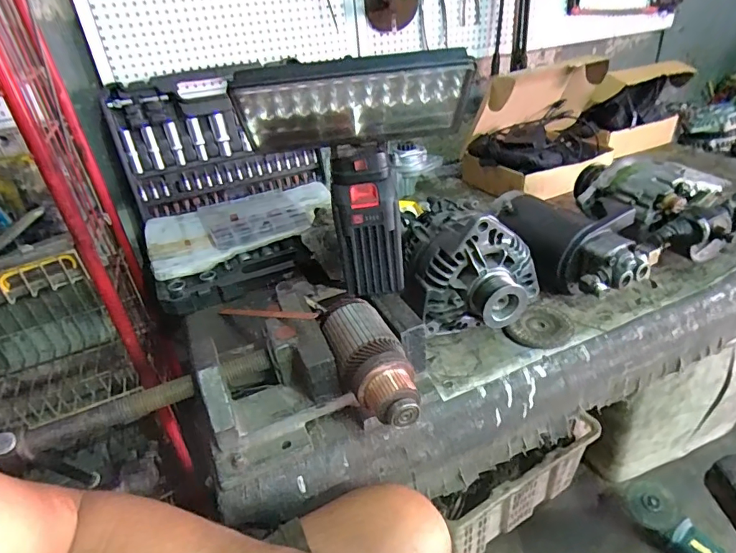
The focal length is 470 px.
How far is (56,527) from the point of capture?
0.326 m

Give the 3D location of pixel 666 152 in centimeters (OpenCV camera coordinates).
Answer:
(76.5, -31.7, 119.3)

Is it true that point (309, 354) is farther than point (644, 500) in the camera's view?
No

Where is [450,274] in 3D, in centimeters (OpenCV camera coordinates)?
(10.3, -0.2, 59.1)

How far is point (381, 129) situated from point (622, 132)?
93.0 centimetres

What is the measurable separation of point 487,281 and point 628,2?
1136 millimetres

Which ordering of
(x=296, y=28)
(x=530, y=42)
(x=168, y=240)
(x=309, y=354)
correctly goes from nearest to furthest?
(x=309, y=354), (x=168, y=240), (x=296, y=28), (x=530, y=42)

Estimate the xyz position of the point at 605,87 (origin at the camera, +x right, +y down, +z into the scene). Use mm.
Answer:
(554, -441, 1089)

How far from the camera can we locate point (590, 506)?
39.99 inches

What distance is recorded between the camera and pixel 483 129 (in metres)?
1.046

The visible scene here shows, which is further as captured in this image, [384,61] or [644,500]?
[644,500]

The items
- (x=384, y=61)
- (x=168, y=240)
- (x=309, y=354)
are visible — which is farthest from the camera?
(x=168, y=240)

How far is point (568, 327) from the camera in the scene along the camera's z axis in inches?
25.18

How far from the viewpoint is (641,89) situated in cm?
111.5

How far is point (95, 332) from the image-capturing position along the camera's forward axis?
1042 millimetres

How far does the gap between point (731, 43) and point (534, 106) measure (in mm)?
1064

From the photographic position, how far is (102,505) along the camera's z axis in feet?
1.214

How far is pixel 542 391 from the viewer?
611mm

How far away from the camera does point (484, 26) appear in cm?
111.2

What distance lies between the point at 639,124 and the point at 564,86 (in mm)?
269

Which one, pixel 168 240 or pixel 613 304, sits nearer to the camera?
pixel 613 304

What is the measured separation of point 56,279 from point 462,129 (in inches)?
38.14

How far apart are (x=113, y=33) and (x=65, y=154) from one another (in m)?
0.215
